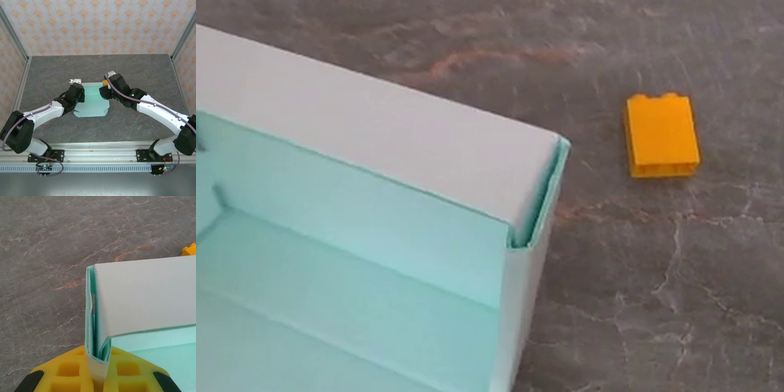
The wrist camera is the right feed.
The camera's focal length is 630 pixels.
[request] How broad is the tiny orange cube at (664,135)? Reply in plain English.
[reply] Best guess: 0.034 m.
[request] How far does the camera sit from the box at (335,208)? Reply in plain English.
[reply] Somewhere near 0.251 m.
